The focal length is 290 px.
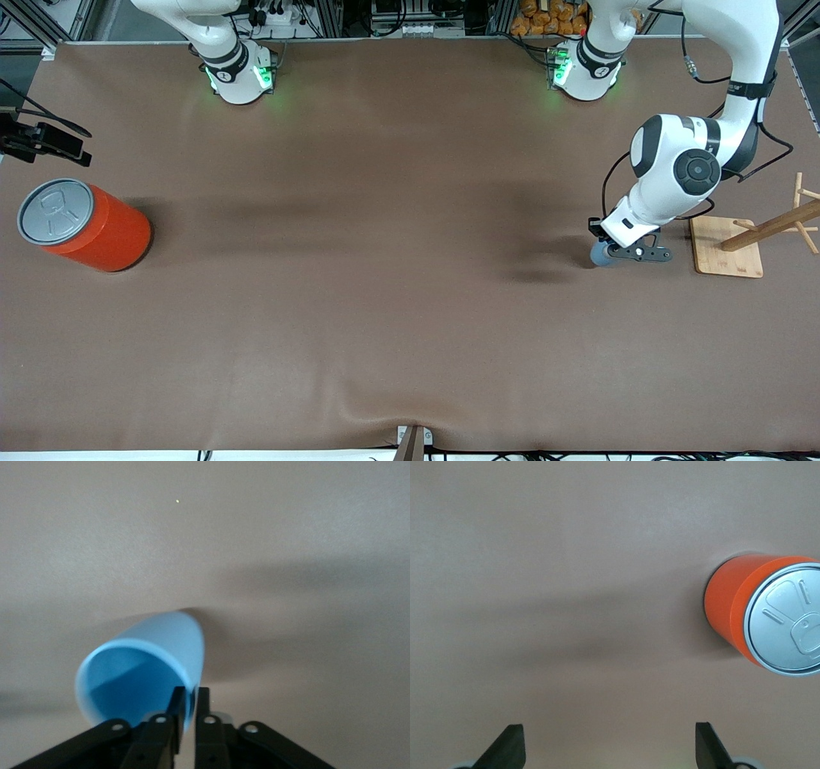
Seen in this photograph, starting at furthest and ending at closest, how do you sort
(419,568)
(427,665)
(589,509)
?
(427,665) → (419,568) → (589,509)

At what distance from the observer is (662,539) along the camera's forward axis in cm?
57.6

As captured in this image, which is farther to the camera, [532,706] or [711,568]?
[532,706]

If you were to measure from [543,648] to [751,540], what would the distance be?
1.597 ft

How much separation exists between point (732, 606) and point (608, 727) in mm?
416

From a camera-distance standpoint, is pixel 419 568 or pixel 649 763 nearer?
pixel 419 568

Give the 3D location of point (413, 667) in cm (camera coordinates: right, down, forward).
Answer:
(-45.6, 11.9, 67.4)

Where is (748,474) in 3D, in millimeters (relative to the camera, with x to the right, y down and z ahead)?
(253, -266, 538)

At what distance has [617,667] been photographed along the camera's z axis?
641 mm

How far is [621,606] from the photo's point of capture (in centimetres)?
61.1

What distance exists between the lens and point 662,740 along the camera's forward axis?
674 mm

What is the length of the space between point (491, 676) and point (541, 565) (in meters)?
0.28

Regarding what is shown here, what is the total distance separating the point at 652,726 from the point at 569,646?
268mm

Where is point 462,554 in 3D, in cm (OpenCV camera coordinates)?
(-31.2, -12.4, 61.0)

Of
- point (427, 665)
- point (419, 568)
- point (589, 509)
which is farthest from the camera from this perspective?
point (427, 665)

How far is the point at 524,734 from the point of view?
2.273 ft

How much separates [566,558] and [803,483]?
1.572 ft

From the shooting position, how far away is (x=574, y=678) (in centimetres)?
65.3

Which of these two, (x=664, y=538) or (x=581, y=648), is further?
(x=581, y=648)

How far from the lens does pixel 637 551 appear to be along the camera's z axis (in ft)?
1.92

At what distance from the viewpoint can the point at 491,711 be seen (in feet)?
2.25

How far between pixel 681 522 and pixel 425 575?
537 mm

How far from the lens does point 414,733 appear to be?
0.71m
